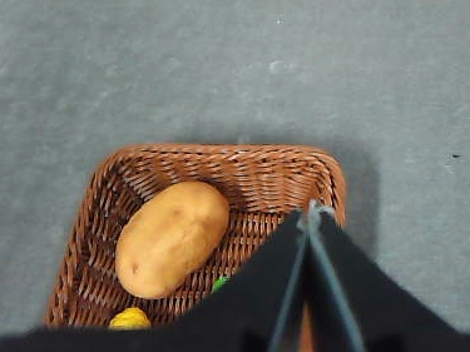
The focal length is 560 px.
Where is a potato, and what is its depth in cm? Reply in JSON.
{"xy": [172, 237], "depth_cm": 38.8}
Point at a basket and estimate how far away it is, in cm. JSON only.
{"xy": [266, 170], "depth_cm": 42.3}
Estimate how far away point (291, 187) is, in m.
0.430
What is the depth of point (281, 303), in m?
0.085
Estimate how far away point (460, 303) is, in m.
0.408
